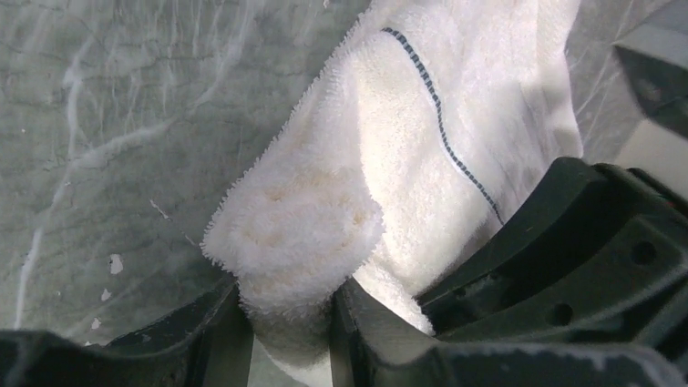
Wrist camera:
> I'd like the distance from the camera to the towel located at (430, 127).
around 15.4 cm
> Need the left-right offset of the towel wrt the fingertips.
right: 5.4 cm
